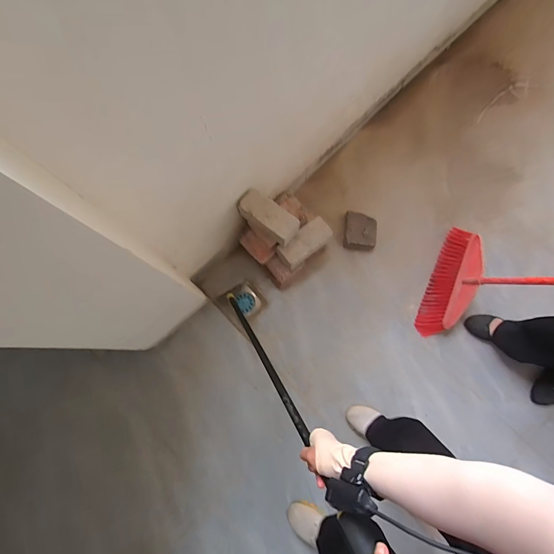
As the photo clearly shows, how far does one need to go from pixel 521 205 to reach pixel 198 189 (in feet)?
3.643

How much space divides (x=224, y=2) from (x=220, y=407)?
3.349 ft

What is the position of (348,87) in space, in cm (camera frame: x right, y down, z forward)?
(22.3, -59.3, 99.4)

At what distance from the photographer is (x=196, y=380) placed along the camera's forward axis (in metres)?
1.054

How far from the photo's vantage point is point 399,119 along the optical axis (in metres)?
1.228

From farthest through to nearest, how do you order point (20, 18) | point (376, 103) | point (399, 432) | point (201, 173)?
point (376, 103) > point (399, 432) > point (201, 173) > point (20, 18)

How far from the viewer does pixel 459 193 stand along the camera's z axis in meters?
1.152

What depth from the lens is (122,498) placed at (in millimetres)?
975

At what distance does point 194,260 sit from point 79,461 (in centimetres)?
76.1

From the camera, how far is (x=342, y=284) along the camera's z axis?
1143mm

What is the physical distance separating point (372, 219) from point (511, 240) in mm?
492

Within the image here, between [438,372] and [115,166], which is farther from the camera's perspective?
[438,372]

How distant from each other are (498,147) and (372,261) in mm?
621

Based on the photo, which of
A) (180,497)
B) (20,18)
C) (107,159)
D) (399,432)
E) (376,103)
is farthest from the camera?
(376,103)

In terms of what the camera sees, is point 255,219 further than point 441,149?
No

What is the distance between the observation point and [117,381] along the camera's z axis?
1051mm

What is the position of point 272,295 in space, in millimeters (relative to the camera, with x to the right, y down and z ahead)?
(-16, 66, 1142)

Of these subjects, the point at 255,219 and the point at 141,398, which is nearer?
the point at 255,219

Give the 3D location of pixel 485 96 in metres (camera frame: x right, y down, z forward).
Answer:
(0.792, -0.686, 1.210)

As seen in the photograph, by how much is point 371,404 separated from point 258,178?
31.85 inches

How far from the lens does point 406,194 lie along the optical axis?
3.853 ft

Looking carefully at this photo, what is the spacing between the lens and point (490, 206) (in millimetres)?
1131

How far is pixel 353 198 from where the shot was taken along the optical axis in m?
1.213
